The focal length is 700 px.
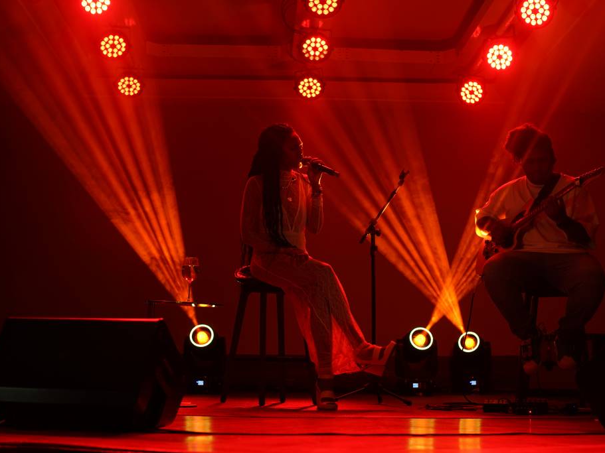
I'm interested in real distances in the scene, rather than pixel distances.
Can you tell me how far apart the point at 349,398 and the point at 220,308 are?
1598mm

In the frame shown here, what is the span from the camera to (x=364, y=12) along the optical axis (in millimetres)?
4549

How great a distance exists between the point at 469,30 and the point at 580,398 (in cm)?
241

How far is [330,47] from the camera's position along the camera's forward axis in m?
4.21

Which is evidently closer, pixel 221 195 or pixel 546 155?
pixel 546 155

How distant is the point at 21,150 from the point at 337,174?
344 centimetres

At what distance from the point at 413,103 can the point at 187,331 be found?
8.56ft

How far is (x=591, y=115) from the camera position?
19.2ft

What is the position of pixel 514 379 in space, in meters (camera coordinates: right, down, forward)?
(1.62, 1.17, 5.39)

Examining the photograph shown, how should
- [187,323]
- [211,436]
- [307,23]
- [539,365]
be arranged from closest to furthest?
[211,436]
[539,365]
[307,23]
[187,323]

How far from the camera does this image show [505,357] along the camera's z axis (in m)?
5.47

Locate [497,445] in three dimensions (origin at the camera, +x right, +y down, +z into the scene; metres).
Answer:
(0.52, 0.59, 1.90)

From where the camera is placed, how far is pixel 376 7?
4.48 m

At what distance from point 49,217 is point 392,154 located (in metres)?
2.85

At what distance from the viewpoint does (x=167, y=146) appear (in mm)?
5731

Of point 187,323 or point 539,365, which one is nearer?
point 539,365

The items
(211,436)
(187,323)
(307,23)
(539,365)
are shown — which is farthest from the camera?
(187,323)

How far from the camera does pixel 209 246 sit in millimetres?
5662

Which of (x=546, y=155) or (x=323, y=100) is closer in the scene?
(x=546, y=155)

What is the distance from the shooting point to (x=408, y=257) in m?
5.70

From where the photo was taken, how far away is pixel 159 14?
4605 mm

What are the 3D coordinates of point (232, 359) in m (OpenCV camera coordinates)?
(-0.36, 0.68, 3.58)

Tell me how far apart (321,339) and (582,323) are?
1.09m
